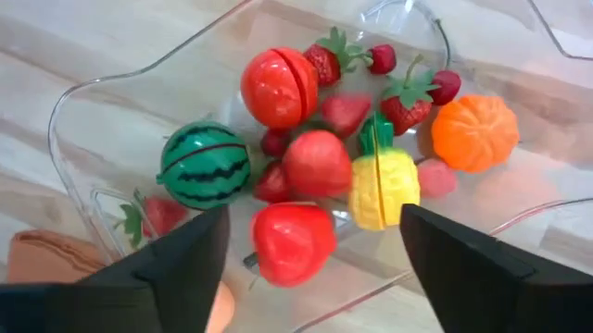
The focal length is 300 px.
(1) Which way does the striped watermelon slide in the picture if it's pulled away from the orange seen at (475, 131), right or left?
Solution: Left
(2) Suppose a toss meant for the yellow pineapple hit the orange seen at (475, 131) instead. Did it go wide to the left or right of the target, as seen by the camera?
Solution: Right
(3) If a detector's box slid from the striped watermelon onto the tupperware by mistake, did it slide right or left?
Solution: Left
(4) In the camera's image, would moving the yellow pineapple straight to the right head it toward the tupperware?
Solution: No
